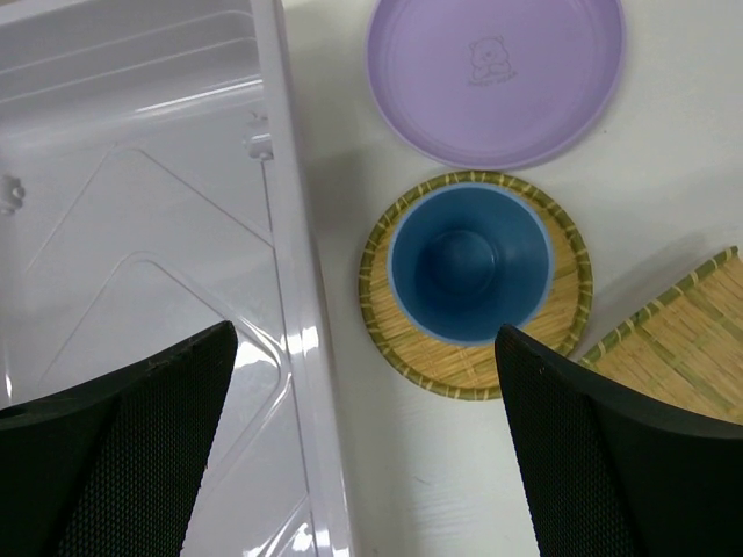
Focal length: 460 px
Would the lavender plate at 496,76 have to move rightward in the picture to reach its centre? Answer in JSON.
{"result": "no"}
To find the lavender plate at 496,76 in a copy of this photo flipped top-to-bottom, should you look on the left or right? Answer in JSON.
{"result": "right"}
